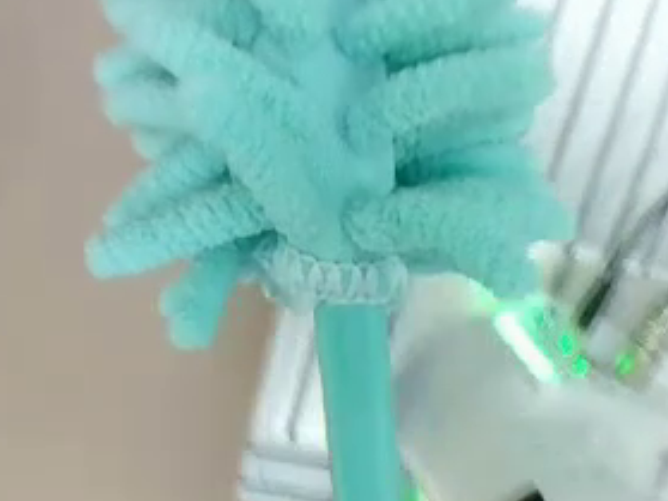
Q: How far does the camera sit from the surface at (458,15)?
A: about 10.2 centimetres
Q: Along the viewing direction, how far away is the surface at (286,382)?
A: about 55.0 centimetres
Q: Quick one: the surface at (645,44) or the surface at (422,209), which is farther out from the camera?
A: the surface at (645,44)
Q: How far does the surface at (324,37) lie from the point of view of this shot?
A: about 10.0 centimetres
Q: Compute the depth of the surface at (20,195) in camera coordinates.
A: about 37.9 centimetres
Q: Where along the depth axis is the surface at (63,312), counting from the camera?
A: about 40.1 centimetres
